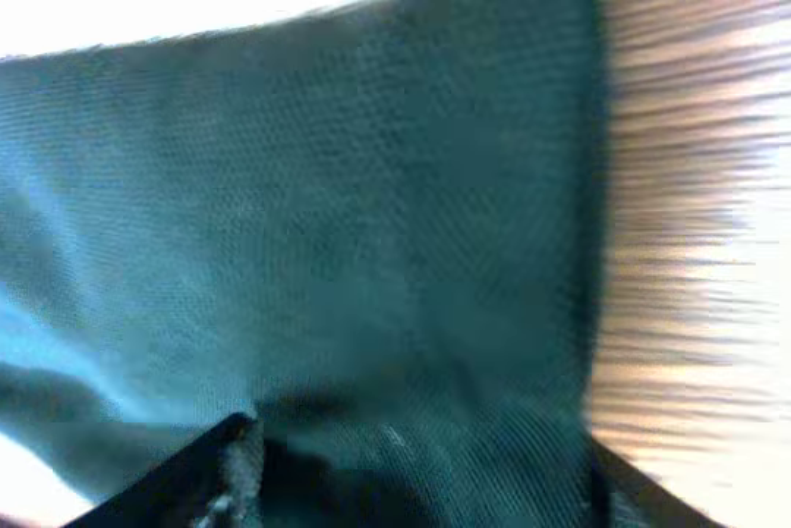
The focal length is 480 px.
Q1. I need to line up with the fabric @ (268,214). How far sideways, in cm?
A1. 2.1 centimetres left

